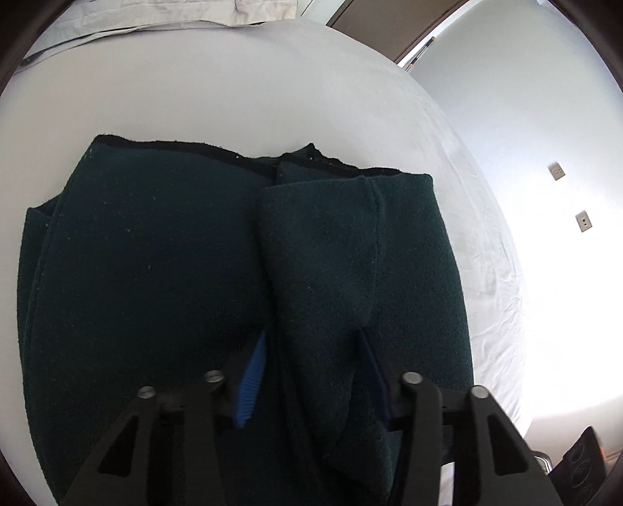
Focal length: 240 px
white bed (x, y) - 241,85
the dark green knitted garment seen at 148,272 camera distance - 0.113 m
